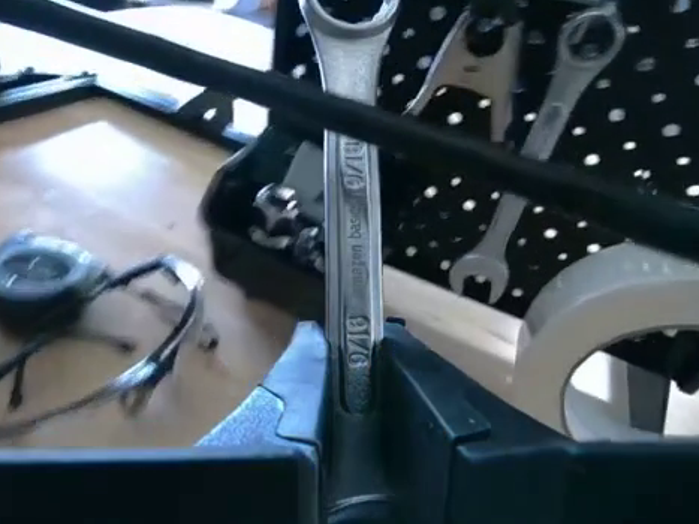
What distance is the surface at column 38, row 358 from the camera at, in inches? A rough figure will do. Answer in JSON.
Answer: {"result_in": 10}
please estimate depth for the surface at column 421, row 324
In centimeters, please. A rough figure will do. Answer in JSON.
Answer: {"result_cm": 35}
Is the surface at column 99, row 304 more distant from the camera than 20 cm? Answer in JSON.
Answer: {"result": true}
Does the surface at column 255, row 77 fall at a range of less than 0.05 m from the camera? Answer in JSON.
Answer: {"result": false}
